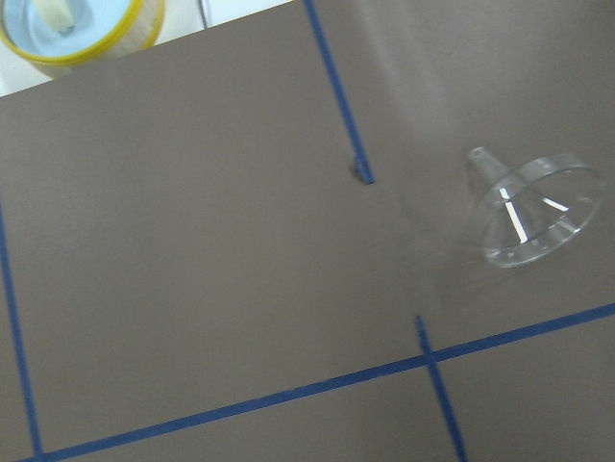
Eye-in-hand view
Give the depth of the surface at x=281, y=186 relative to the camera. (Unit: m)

0.454 m

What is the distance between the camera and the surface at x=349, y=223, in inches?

17.3 in

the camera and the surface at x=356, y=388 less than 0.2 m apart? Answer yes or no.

no

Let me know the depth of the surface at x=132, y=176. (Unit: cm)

47.5 cm

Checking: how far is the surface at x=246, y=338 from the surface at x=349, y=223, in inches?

5.9 in

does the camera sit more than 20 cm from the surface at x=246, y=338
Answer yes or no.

yes

